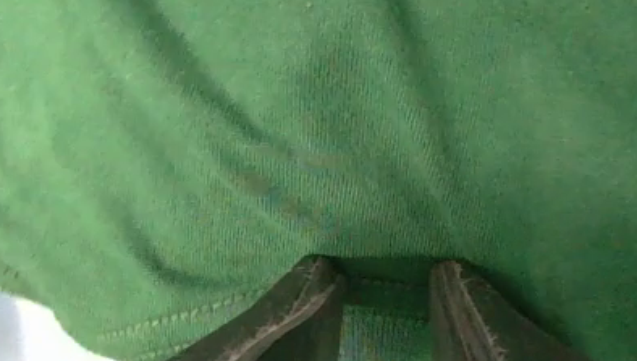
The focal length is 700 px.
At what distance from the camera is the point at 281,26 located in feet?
0.383

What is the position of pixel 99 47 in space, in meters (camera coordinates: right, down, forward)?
(-0.042, -0.026, 0.142)

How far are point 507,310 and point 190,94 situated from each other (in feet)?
0.222

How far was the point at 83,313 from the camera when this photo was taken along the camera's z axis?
0.166 metres

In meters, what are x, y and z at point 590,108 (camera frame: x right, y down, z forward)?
(0.039, -0.010, 0.097)

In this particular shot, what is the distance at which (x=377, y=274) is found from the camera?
13.0cm

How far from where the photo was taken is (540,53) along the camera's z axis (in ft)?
0.325

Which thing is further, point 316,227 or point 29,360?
point 29,360

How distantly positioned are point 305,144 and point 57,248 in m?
0.072

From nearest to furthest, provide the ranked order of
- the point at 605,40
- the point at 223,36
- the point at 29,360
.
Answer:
1. the point at 605,40
2. the point at 223,36
3. the point at 29,360

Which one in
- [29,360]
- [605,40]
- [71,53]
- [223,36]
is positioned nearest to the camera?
[605,40]

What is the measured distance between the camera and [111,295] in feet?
0.520

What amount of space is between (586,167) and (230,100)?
62mm

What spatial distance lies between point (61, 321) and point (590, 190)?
12.8cm

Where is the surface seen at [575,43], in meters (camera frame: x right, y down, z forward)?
(0.036, -0.019, 0.096)

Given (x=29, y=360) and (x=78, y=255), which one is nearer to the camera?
(x=78, y=255)

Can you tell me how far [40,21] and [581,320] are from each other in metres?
0.122

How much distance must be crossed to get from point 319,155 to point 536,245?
4.0cm

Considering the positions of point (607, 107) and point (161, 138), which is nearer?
point (607, 107)

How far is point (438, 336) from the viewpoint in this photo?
0.399ft

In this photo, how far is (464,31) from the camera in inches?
4.11

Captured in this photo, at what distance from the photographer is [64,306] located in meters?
0.170

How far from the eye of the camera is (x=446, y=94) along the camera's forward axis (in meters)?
0.109
